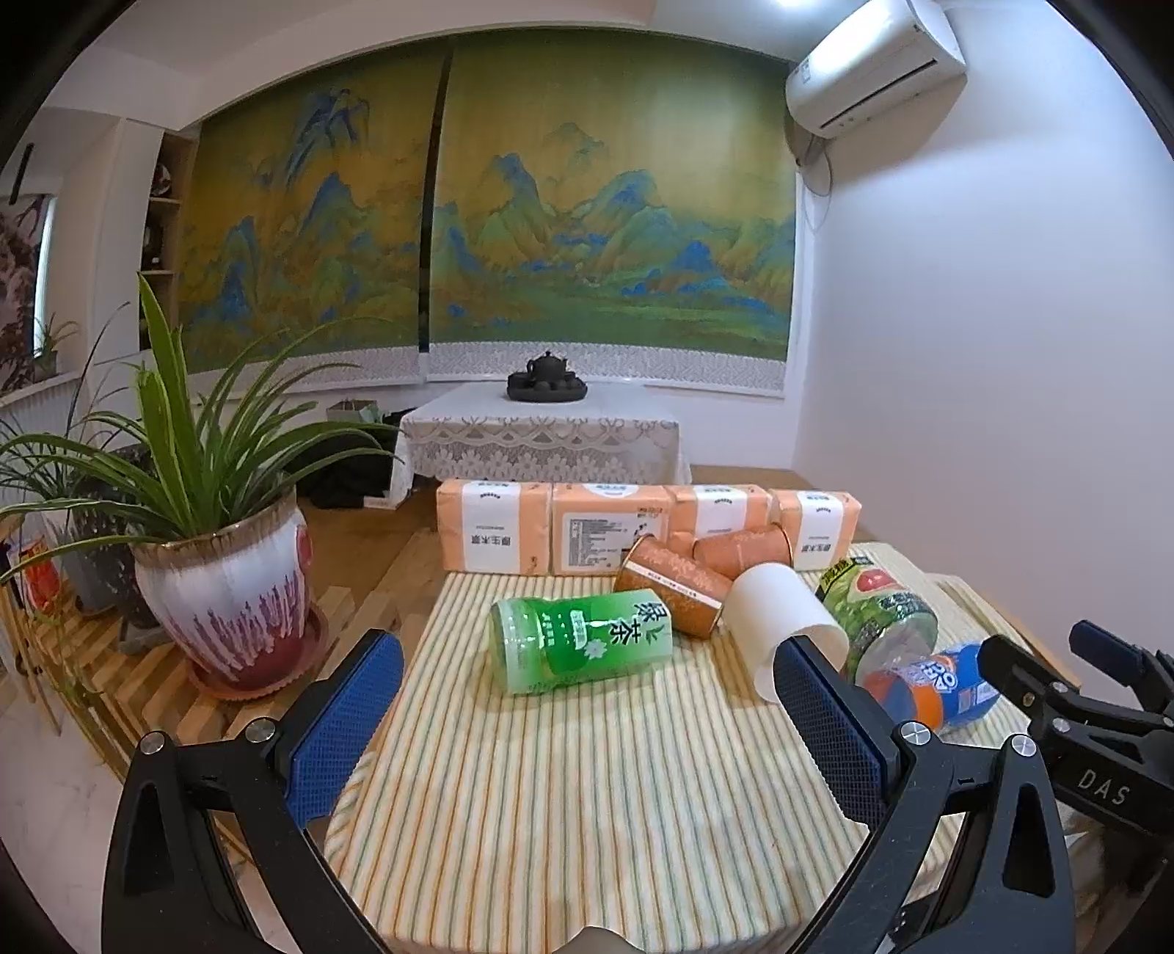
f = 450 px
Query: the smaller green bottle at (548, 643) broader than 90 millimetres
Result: No.
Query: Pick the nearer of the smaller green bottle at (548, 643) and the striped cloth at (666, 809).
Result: The striped cloth.
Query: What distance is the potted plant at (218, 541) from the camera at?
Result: About 21.3 centimetres.
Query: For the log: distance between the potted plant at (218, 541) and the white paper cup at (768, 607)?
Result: About 37.4 centimetres.
